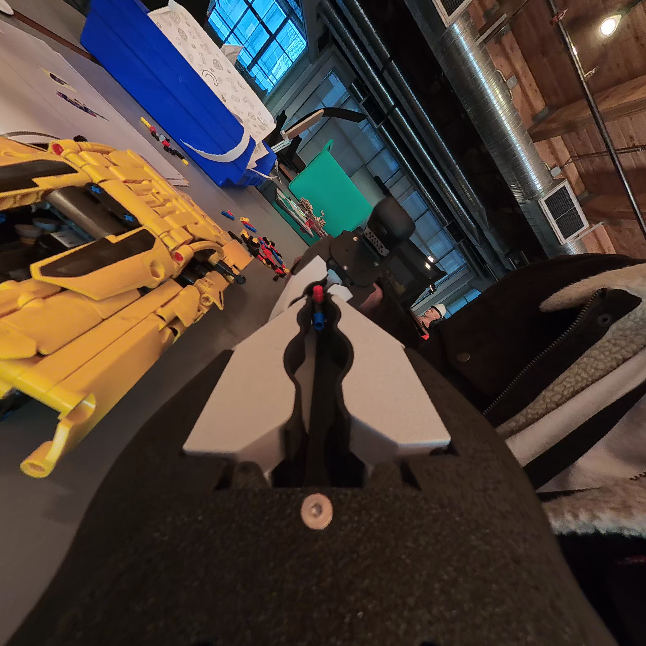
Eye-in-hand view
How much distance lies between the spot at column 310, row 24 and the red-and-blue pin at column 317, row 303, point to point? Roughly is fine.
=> about 288 in
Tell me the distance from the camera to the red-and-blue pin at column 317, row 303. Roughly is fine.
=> about 5 in
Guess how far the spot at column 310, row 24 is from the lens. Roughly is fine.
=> about 196 in
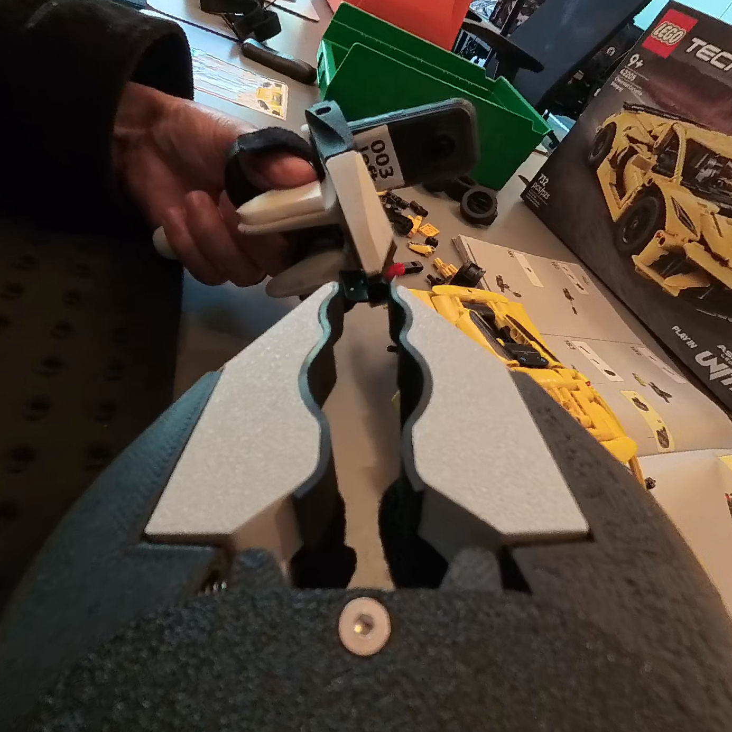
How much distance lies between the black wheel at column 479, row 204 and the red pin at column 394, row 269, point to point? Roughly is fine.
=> about 16 in
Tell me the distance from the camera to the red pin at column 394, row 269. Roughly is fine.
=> about 6 in
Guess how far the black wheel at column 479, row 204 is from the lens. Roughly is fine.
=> about 20 in
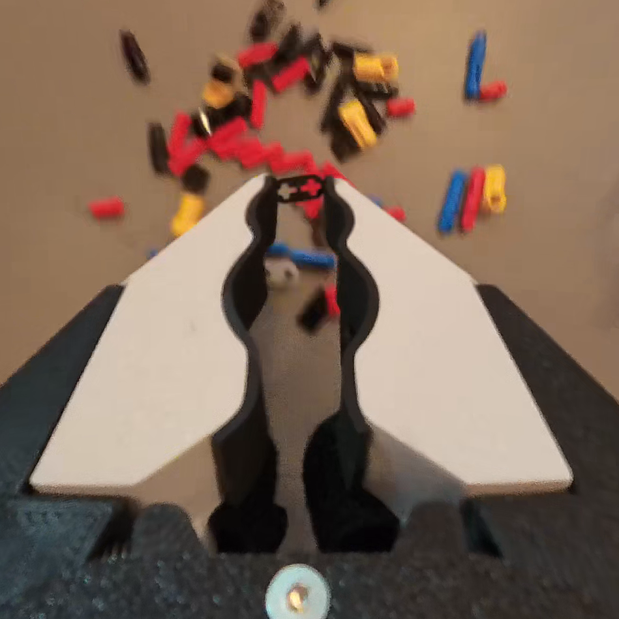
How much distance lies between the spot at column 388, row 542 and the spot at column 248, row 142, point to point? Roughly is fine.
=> about 6 in
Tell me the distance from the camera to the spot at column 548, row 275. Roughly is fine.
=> about 8 in
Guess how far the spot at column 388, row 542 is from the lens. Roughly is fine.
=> about 8 in
